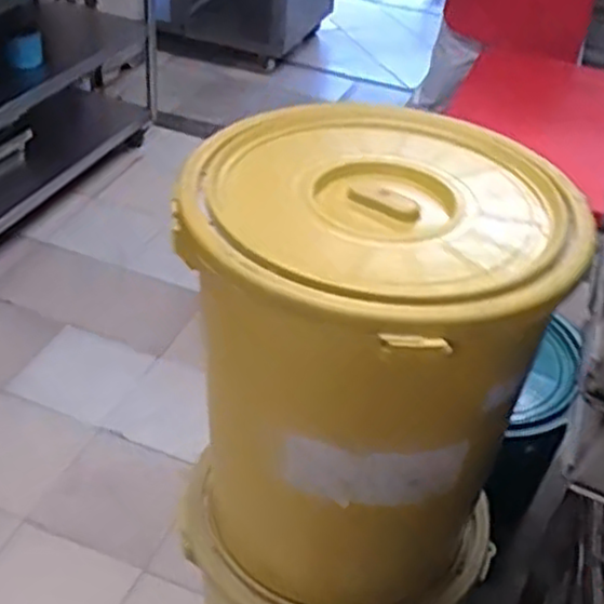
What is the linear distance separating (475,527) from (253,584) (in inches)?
12.94

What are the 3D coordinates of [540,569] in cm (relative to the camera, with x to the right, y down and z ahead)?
(44.3, 49.7, 146.4)

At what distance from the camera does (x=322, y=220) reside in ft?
3.075

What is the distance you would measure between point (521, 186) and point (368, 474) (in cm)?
37.8

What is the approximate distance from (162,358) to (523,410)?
1.221m

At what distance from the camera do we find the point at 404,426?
0.833 m

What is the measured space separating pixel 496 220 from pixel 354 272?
186 millimetres

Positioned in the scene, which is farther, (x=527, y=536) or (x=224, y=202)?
(x=527, y=536)

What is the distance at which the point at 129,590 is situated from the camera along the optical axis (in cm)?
173.0

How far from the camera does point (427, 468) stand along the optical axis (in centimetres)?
88.8

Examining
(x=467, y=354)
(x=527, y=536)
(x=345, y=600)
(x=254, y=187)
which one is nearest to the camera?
(x=467, y=354)

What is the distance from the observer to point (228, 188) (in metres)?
0.924

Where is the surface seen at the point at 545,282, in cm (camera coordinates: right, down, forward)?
(23.8, -1.9, 77.2)

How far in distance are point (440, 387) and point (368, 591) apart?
0.404 m

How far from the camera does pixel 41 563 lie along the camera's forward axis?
1.795m

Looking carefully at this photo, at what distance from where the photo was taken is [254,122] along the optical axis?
994 millimetres

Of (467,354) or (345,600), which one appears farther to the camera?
(345,600)

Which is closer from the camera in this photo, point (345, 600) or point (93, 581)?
point (345, 600)

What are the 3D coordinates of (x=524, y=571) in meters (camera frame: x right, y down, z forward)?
(0.447, 0.540, 1.586)

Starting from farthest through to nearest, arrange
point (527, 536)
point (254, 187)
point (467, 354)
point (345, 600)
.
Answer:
1. point (527, 536)
2. point (345, 600)
3. point (254, 187)
4. point (467, 354)

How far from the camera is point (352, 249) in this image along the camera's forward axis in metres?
0.858

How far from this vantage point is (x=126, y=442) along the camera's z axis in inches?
83.70
